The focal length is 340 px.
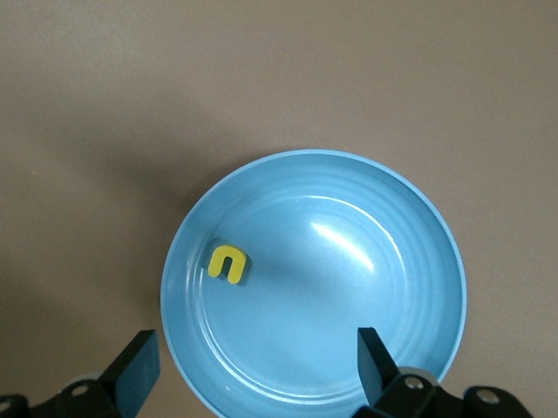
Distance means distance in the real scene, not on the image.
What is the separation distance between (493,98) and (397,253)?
5.00 inches

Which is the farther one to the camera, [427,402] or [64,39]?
[64,39]

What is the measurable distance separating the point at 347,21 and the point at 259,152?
0.108 meters

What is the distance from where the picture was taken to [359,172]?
218 mm

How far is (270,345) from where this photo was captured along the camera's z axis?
0.771 ft

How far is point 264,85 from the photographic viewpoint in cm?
23.1

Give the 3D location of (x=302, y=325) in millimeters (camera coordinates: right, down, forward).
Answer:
(15, 80, 235)

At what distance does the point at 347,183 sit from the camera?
0.225 meters

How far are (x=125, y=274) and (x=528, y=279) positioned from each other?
288mm

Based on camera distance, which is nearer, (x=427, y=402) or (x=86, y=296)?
(x=427, y=402)

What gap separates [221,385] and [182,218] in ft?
0.384

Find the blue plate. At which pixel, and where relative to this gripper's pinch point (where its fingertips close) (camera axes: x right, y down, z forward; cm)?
(410, 287), offset (10.0, -0.6, 6.8)

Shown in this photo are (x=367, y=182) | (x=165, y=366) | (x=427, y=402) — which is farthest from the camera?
(x=165, y=366)

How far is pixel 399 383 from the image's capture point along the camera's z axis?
10.4 cm

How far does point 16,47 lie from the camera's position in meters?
0.229

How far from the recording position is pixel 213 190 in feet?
0.690

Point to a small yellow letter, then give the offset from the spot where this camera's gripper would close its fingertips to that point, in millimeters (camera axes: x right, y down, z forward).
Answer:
[235, 253], offset (-20, -30, 64)

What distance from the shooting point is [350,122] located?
233mm

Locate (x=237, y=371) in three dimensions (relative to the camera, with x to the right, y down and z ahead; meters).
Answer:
(-0.030, 0.112, 0.232)
